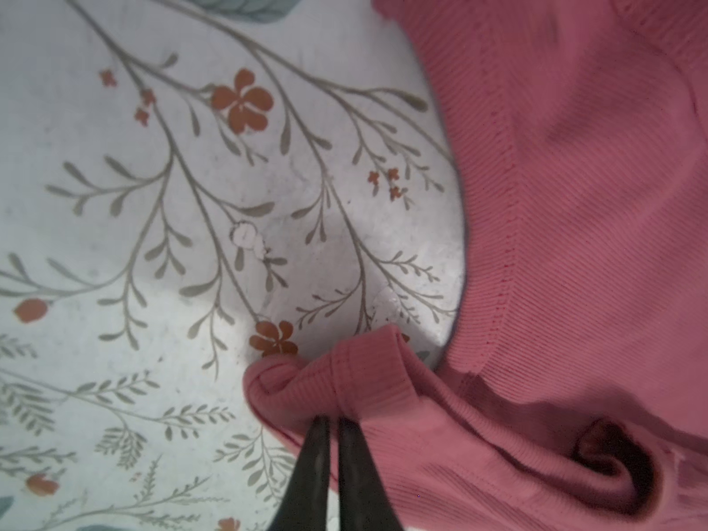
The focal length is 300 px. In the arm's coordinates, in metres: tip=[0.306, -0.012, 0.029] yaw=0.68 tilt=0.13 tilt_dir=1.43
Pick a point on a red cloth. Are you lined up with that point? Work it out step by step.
Red cloth: at (614, 109)
Spot straight below the gripper: (327, 367)
Error right in the image ≈ 0.087 m
Error up in the image ≈ 0.090 m
Image right, in the arm's axes = (cos(yaw), sin(yaw)) = (cos(0.68), sin(0.68)) = (0.778, 0.629)
Image up, in the arm's axes = (-sin(yaw), cos(yaw)) = (-0.629, 0.778)
Move = error right × image right + error up × image up = 0.087 × (0.778, 0.629) + 0.090 × (-0.629, 0.778) = (0.011, 0.125) m
Target = tip + move = (0.306, -0.012) + (0.011, 0.125) = (0.317, 0.113) m
Length of the move = √(0.011² + 0.125²) = 0.125 m
Lined up (within 0.02 m)? 0.125 ≥ 0.02, so no
